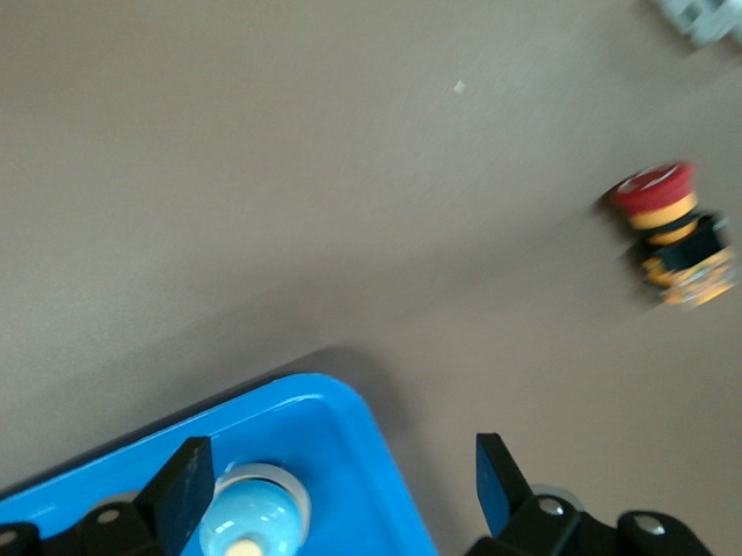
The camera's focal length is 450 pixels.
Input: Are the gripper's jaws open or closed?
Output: Open
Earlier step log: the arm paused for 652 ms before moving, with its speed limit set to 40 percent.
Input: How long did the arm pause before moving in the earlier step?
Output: The arm paused for 652 ms.
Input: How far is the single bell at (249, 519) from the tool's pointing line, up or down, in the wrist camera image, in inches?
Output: down by 3.2
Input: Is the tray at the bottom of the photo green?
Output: No, the tray is blue.
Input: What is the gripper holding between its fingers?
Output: Nothing
